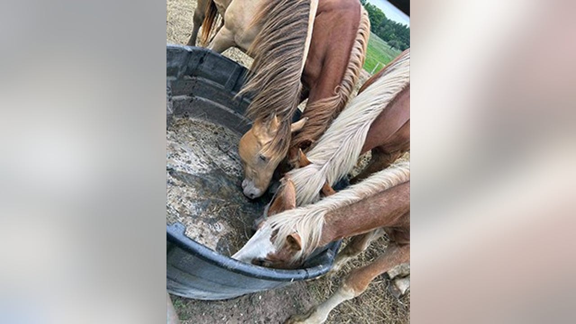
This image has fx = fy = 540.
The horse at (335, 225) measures 0.53 meters across.
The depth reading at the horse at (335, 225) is 2.85 meters.
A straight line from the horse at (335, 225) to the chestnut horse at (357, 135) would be 0.51 meters long.
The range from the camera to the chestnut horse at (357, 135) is 2.97 meters.
